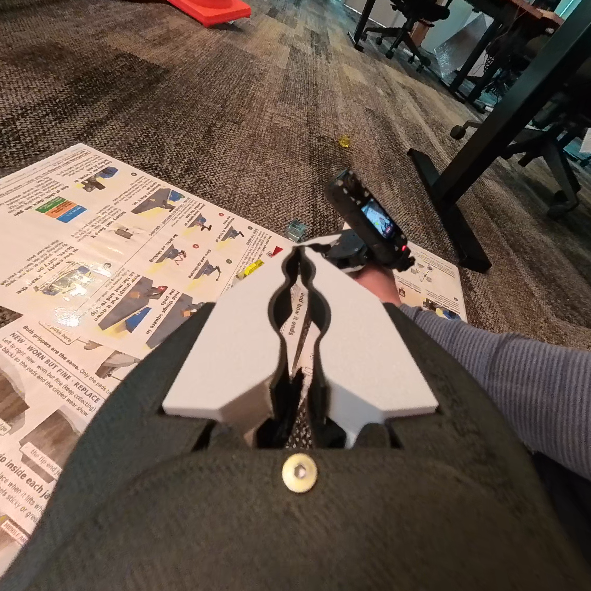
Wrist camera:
The estimated depth of the black table leg at pixel (497, 144) from the camera is 657 millimeters.
The depth of pixel (96, 299) is 325 millimeters.
A straight line from the small lit screen at pixel (377, 218) to the black table leg at pixel (497, 144) would be 602 millimeters long.
Between the grey ribbed sleeve at pixel (533, 380) and pixel (23, 271), the lens is nearest to the grey ribbed sleeve at pixel (533, 380).
